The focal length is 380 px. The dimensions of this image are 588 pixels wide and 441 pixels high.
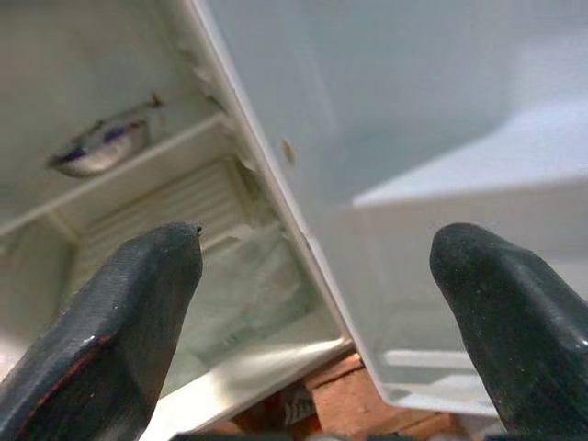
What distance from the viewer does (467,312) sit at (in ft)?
0.28

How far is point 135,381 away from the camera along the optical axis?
66 mm

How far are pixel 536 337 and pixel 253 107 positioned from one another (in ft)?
0.72

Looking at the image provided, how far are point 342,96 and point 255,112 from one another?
83 millimetres

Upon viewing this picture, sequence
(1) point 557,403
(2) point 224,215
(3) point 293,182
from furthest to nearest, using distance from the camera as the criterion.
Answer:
(2) point 224,215 > (3) point 293,182 > (1) point 557,403

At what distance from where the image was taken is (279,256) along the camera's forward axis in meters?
0.60

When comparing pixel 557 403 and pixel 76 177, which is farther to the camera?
pixel 76 177

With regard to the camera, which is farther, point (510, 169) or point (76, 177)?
point (76, 177)

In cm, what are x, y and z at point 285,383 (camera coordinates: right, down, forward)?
(-1.6, 27.3, 62.7)

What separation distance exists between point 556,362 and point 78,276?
0.67 m

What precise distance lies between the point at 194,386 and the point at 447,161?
1.923 ft

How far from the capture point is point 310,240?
0.31 m

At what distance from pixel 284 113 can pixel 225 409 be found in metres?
0.53

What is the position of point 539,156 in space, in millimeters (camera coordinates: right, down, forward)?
(162, -43, 244)

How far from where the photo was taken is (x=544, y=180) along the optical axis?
0.769 feet

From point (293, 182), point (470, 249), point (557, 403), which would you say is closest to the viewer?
point (557, 403)

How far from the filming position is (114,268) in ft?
0.23

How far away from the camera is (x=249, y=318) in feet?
2.13

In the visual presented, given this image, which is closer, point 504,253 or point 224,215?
point 504,253

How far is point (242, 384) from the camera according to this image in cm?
62.8

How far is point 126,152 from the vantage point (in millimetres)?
450

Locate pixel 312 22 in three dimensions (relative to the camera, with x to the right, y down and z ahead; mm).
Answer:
(13, -142, 264)

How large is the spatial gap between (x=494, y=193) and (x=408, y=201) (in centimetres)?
5.8
